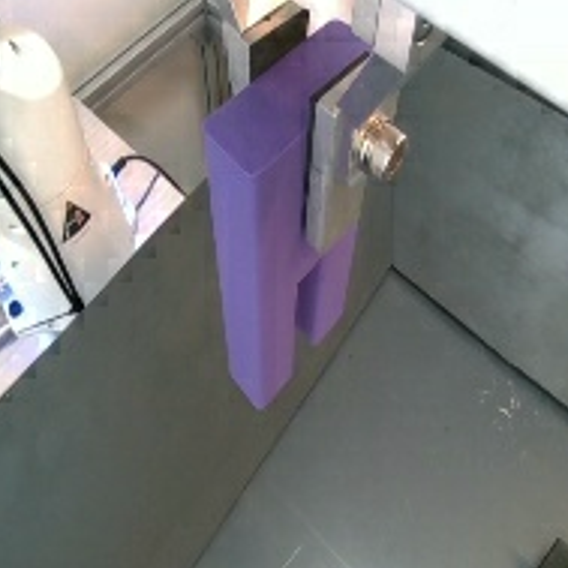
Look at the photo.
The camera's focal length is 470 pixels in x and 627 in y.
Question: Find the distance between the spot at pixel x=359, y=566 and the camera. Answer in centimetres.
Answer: 44.9 cm.

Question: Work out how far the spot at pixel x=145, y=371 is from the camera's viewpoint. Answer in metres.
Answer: 0.407 m.

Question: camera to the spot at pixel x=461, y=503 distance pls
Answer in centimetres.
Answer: 47.5 cm.

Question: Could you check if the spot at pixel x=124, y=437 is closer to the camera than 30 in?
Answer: Yes.

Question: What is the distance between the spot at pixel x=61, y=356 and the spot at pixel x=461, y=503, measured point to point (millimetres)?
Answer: 390 mm.

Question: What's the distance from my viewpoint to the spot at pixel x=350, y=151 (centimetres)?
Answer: 12.8 cm.

